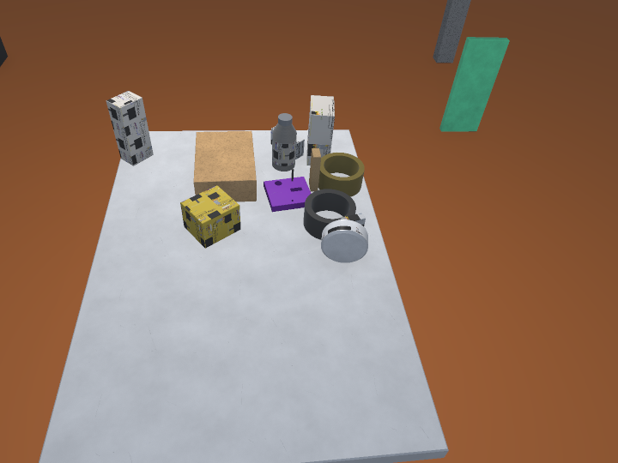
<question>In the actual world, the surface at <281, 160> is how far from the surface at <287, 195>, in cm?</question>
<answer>10.1</answer>
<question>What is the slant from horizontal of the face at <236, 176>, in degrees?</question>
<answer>1</answer>
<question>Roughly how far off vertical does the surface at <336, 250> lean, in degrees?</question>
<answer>0</answer>
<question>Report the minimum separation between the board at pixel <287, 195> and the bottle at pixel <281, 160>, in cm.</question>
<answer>4.3</answer>
